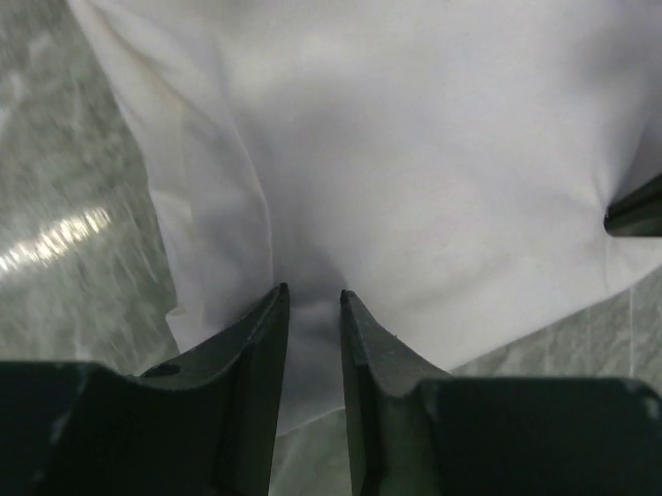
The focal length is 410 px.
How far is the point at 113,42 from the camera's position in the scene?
0.128 meters

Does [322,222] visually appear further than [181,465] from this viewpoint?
Yes

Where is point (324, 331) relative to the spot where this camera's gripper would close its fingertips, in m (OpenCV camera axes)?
(0.004, 0.015, 0.013)

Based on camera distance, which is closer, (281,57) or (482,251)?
(281,57)

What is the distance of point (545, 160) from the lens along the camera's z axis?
18.7 centimetres

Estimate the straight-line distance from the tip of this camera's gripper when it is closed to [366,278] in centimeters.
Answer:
2.6

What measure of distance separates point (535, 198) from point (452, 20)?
8.7 cm

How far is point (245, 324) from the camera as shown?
0.105 metres

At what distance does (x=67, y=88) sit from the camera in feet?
0.424

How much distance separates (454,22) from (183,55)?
0.356 ft

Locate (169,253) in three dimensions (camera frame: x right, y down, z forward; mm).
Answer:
(-57, 1, 143)

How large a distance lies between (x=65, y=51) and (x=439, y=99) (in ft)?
0.444

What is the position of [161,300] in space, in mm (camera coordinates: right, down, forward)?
(-61, 18, 146)

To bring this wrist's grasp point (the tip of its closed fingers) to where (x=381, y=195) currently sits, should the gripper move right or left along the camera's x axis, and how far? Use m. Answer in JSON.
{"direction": "right", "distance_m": 0.026}

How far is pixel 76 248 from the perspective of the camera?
0.134 meters

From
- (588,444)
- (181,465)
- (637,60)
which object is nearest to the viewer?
(588,444)

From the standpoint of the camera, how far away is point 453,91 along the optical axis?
0.168 metres

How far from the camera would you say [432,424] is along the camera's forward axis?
0.033 meters

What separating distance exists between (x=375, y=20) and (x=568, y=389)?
15.7 centimetres

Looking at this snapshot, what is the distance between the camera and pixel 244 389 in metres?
0.080

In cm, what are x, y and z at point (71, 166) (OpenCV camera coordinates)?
(-8.5, -2.8, 13.2)

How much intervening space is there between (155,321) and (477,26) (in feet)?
0.574

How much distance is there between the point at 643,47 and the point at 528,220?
0.113 meters

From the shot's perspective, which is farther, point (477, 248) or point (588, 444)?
point (477, 248)

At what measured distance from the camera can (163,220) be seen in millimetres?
141

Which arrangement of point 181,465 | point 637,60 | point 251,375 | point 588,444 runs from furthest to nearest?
point 637,60
point 251,375
point 181,465
point 588,444

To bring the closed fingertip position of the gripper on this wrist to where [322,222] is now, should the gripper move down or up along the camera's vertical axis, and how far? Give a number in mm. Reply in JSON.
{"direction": "up", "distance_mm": 28}
